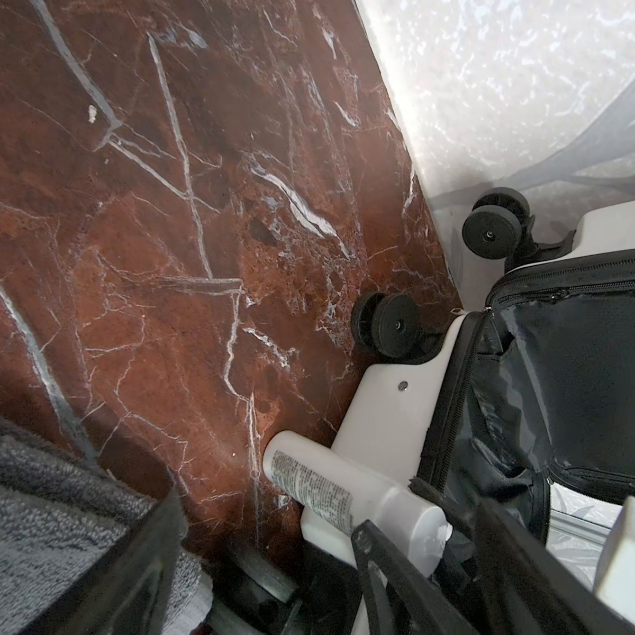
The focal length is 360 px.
- Say whether the arm needs to shift left or right to align with the open white hard-shell suitcase at [387, 418].
- Right.
- how far till the fingertips are even with the open white hard-shell suitcase at [387, 418]
- 170 millimetres.
